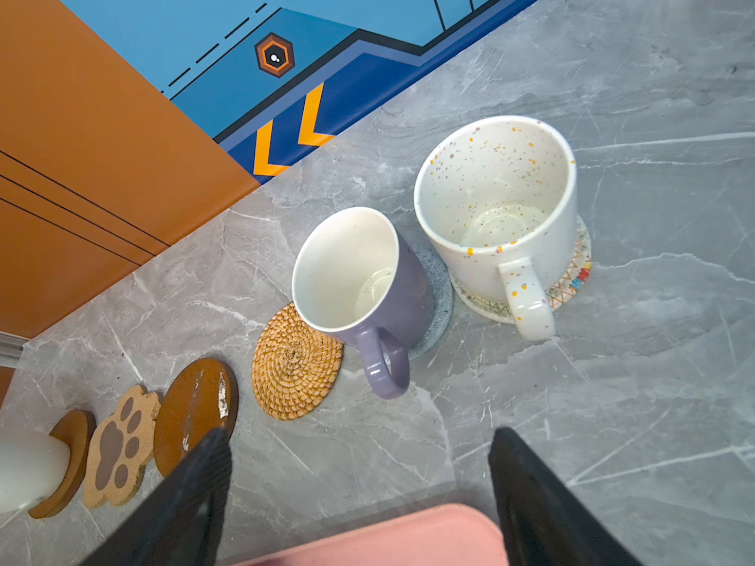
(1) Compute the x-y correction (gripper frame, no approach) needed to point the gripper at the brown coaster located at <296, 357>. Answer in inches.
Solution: The gripper should go 2.5 inches to the left and 5.9 inches down.
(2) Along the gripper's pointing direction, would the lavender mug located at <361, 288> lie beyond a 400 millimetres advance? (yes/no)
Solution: no
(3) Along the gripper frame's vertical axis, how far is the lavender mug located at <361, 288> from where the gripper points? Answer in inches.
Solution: In the end effector's frame, the vertical correction needed to align with the lavender mug located at <361, 288> is 3.4 inches down.
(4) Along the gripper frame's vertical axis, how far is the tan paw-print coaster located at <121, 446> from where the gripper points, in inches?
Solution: The gripper should go 11.0 inches down.
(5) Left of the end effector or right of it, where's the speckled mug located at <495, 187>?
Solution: Right for the speckled mug located at <495, 187>.
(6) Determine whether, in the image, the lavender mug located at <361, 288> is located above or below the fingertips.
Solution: In the image, the lavender mug located at <361, 288> is above the fingertips.
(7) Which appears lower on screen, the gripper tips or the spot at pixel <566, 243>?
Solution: In the picture, the gripper tips appear lower than the spot at pixel <566, 243>.
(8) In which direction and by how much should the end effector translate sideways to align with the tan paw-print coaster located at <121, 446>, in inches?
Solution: That's 10.8 inches to the left.
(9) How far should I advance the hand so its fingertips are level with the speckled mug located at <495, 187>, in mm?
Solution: 195 millimetres more.
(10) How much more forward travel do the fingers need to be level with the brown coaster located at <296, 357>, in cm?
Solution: I'd say 19.3 centimetres.
